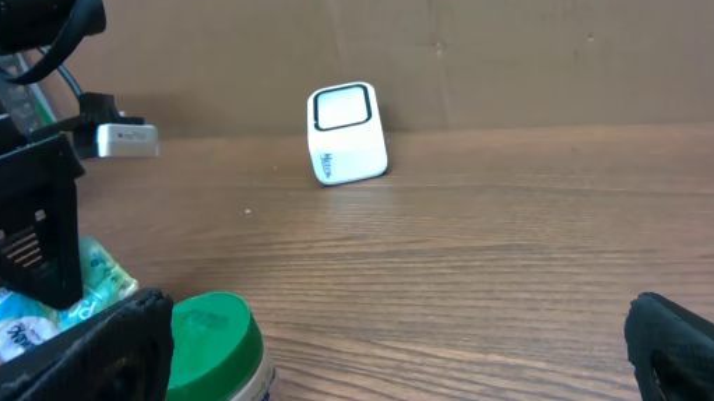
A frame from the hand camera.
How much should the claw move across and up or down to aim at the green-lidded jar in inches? left: 4.2, down: 4.8
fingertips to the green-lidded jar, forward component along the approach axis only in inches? 3.9
